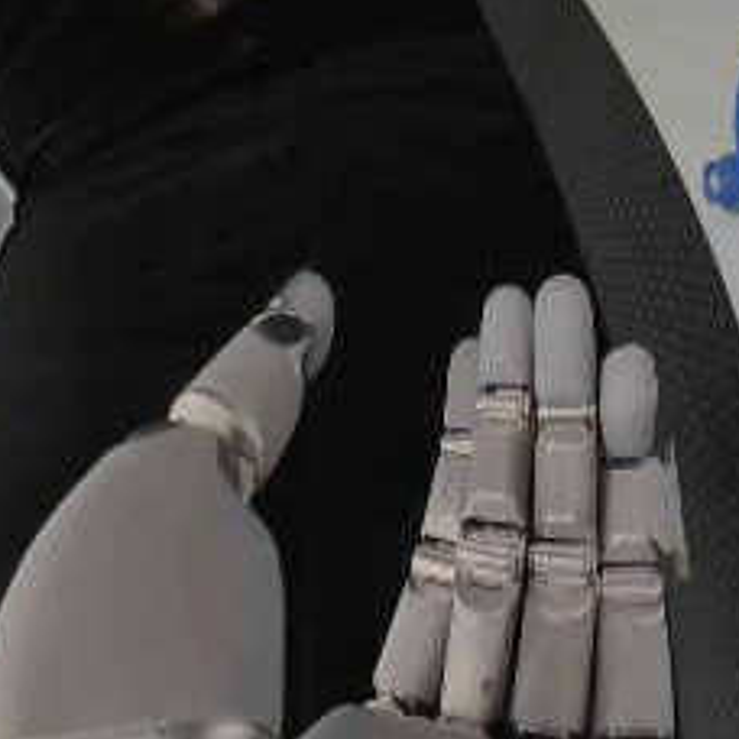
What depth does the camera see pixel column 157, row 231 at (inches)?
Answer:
45.1 inches
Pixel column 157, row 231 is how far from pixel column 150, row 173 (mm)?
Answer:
243 millimeters
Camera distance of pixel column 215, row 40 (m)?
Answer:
1.206 meters
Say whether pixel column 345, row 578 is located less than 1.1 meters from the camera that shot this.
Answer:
yes
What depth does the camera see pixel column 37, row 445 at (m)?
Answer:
0.979 meters
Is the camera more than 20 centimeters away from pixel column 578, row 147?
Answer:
yes
